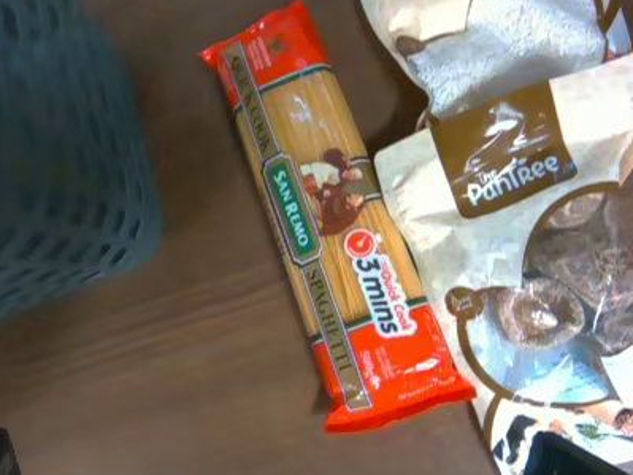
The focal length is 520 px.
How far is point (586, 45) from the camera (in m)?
0.326
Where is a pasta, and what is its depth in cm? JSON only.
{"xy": [341, 253], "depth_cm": 34.3}
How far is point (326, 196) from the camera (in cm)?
35.1
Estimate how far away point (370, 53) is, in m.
0.389
